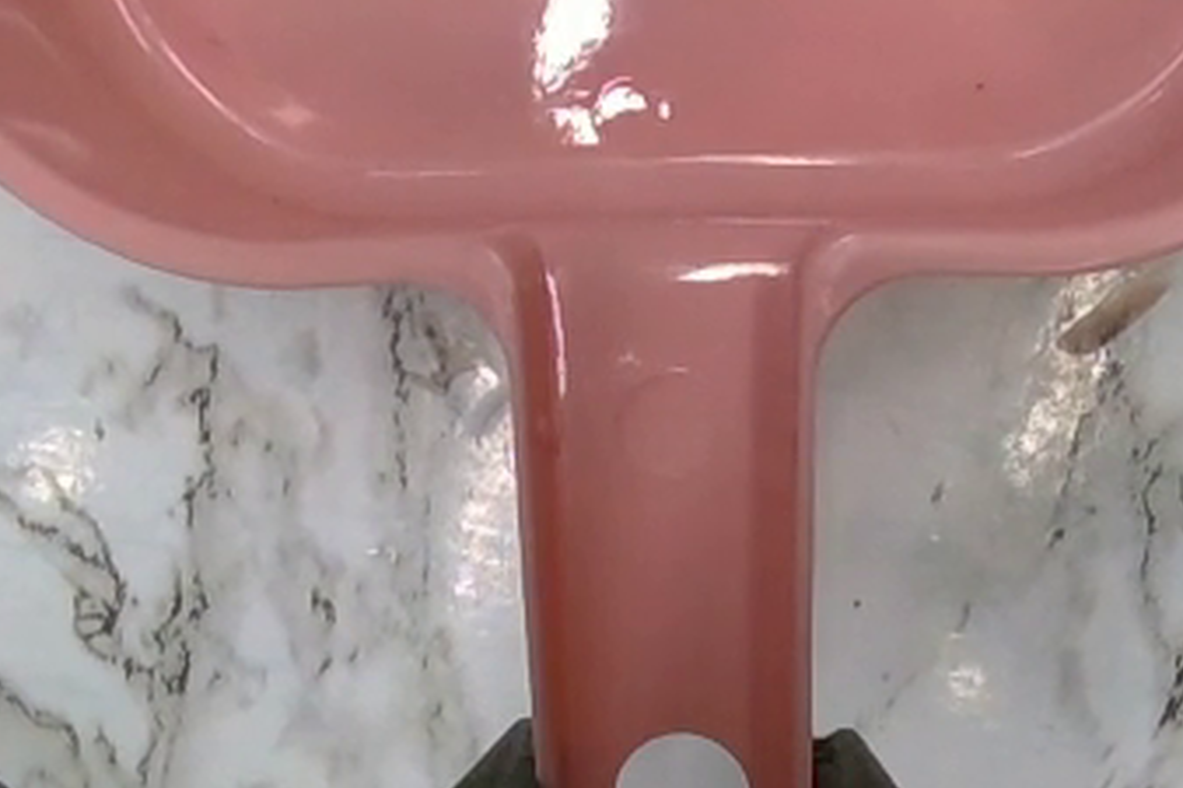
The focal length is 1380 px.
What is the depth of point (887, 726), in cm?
17.7
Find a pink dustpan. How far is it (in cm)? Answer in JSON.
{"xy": [652, 43], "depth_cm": 13.0}
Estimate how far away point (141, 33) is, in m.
0.130
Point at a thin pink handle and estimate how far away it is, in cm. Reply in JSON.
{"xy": [659, 351], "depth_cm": 11.3}
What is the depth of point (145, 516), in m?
0.166
